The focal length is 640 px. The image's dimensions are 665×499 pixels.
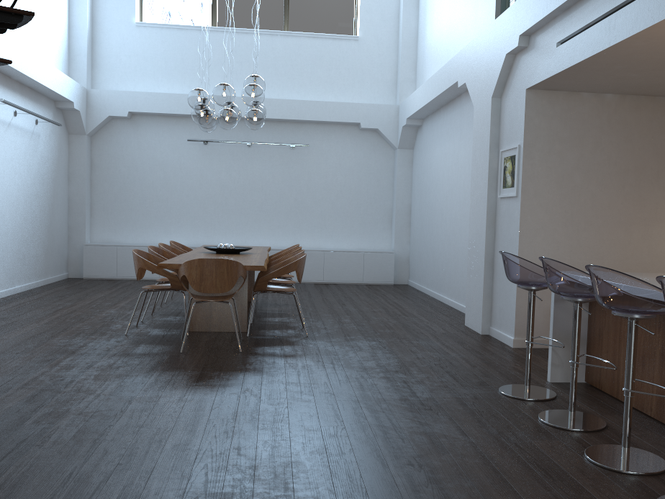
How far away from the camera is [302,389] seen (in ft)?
14.7

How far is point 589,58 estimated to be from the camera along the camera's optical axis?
4.90 metres

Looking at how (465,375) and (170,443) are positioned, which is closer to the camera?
(170,443)

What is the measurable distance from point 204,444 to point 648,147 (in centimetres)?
516

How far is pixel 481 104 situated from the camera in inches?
279

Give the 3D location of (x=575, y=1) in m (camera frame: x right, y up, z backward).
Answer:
(1.93, 1.97, -5.05)

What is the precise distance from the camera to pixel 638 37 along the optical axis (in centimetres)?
430

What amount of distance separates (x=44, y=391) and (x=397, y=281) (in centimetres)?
840

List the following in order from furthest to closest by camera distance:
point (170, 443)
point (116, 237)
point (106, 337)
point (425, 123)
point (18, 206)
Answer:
point (116, 237)
point (425, 123)
point (18, 206)
point (106, 337)
point (170, 443)

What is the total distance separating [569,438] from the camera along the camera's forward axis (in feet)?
11.8

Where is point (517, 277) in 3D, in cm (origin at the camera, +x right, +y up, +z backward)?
(128, -19, -438)

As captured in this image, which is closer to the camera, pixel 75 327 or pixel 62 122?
pixel 75 327

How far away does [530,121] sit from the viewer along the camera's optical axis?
611 cm

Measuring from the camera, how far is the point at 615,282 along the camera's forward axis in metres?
3.09

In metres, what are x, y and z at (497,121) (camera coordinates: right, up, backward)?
(1.76, 1.37, -6.78)

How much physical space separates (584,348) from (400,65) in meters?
8.17

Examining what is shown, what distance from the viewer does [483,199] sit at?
6942mm

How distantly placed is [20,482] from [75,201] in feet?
30.8

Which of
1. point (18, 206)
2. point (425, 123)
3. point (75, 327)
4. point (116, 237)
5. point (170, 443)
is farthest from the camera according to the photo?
point (116, 237)

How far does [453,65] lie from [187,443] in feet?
21.1

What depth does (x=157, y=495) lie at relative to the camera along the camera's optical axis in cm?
275

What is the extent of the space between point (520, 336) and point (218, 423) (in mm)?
3536

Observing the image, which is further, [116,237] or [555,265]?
[116,237]
